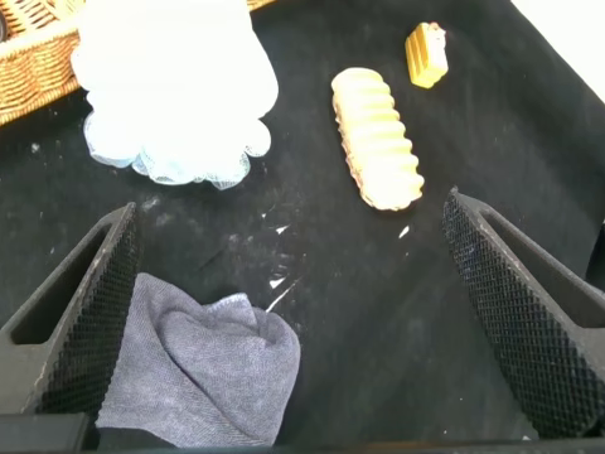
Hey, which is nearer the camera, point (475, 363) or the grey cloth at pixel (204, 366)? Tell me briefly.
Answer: The grey cloth at pixel (204, 366) sits closer.
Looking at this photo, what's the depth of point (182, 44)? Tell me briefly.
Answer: About 25.3 cm.
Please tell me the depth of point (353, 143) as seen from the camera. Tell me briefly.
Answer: Roughly 38.7 cm.
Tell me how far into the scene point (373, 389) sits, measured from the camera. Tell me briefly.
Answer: Somewhere near 32.5 cm.
